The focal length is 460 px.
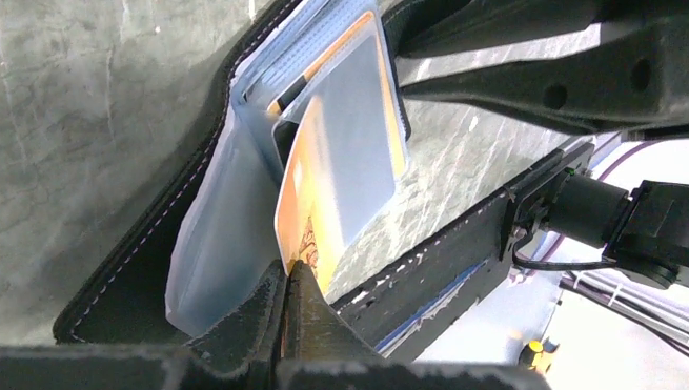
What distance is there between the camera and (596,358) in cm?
99.6

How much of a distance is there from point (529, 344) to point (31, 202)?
779mm

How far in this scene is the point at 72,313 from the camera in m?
0.13

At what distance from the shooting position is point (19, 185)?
110 mm

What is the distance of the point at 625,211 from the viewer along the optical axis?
0.43 m

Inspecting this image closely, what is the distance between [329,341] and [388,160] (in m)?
0.13

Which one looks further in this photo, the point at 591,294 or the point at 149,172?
the point at 591,294

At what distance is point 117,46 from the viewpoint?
118 mm

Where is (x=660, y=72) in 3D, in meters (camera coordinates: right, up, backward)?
(0.071, 0.028, -0.109)

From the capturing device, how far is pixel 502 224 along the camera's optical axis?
419 millimetres

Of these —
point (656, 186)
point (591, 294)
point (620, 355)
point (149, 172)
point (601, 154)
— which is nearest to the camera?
point (149, 172)

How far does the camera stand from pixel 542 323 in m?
0.81

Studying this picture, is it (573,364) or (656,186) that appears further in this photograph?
(573,364)

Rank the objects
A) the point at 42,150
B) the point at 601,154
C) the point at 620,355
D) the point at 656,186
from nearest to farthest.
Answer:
the point at 42,150
the point at 656,186
the point at 601,154
the point at 620,355

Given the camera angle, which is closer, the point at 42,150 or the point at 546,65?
the point at 42,150

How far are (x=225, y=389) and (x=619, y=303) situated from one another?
0.83 m

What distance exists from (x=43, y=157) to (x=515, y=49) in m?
0.28

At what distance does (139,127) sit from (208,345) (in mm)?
79

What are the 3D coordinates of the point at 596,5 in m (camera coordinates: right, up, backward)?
(0.086, 0.065, -0.165)

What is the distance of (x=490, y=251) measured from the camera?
0.42 metres

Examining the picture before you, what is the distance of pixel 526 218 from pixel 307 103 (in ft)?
1.12

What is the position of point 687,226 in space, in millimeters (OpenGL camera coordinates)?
(279, -26, -388)

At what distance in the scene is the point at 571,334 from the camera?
3.314 ft
